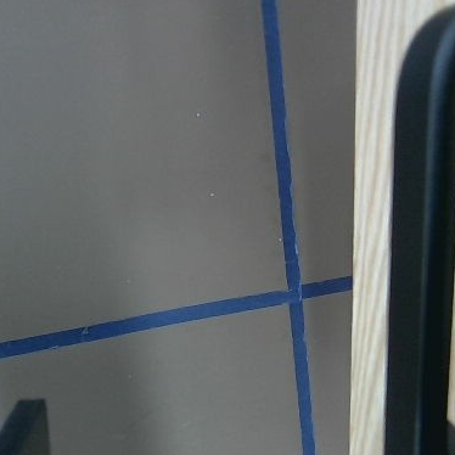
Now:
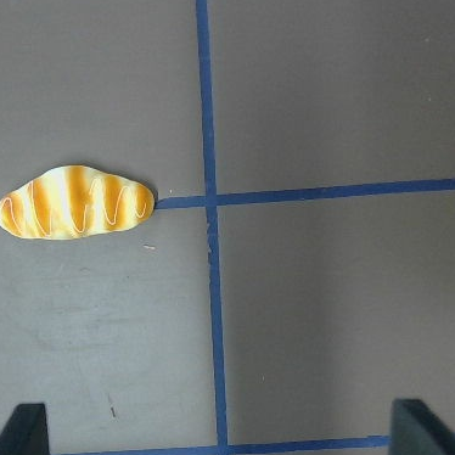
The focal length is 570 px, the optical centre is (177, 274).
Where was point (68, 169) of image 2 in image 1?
out of view
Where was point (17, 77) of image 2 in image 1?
out of view
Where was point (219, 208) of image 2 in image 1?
out of view
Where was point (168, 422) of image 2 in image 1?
out of view
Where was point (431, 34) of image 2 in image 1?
[203, 107]
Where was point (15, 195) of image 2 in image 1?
out of view
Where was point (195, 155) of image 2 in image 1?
out of view
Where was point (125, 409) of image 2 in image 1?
out of view
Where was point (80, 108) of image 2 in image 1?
out of view
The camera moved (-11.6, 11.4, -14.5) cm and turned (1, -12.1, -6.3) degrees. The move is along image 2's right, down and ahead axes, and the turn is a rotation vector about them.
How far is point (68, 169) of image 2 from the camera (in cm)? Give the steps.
In image 1: out of view, so can't triangulate
Depth by eye: about 48.4 cm
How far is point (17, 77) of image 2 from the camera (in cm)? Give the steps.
In image 1: out of view, so can't triangulate
Depth by eye: about 49.5 cm
